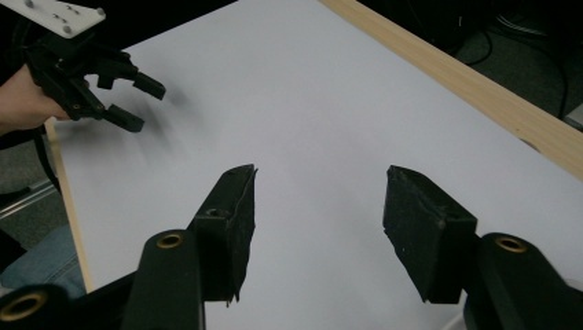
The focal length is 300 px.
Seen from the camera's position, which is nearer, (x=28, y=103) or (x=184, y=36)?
(x=28, y=103)

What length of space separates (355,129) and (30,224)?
4.280ft

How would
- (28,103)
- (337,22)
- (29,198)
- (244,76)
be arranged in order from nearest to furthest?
1. (28,103)
2. (244,76)
3. (337,22)
4. (29,198)

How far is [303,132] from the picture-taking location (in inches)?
15.64

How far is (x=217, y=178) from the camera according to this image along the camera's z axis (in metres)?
0.374

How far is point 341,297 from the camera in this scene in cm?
28.4

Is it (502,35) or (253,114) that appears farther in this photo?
(502,35)

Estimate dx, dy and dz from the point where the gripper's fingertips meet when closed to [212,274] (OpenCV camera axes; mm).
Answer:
(-28, 20, -40)

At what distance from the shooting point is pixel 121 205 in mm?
370

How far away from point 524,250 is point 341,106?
0.366 meters

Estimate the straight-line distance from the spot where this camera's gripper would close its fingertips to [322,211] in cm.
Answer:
22.8

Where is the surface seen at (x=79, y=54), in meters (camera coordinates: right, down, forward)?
(-0.251, -0.131, 0.350)

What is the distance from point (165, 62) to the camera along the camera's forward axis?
0.516 metres

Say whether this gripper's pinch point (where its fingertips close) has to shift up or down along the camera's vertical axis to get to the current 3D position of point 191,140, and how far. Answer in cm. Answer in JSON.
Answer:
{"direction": "up", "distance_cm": 4.0}

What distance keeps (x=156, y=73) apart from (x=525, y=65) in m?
1.587

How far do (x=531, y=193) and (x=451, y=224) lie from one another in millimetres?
338

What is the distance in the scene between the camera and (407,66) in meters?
0.447

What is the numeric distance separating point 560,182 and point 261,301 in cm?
34.5

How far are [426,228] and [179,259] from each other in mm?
59

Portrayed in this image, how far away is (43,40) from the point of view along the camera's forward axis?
1.048 ft

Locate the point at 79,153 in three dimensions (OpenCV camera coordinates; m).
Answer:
(-0.305, -0.017, 0.427)

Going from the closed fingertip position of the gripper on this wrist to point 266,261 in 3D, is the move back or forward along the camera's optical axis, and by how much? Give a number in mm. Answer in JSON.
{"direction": "forward", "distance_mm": 198}

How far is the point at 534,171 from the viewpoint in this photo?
0.336 m

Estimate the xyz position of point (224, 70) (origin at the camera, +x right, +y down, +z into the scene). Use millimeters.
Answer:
(-108, -154, 487)

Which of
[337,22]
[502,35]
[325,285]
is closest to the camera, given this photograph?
[325,285]

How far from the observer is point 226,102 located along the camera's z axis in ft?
1.462

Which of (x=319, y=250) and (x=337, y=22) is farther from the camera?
(x=337, y=22)
